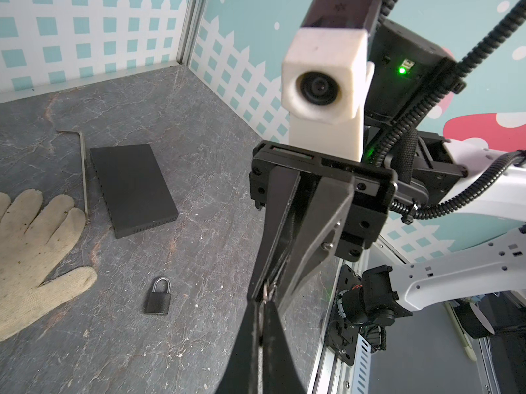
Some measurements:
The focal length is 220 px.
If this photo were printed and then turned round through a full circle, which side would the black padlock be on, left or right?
Left
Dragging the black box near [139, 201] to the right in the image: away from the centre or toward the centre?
Toward the centre
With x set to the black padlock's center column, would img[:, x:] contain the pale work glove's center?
No
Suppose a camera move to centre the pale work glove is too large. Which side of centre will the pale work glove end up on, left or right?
Right
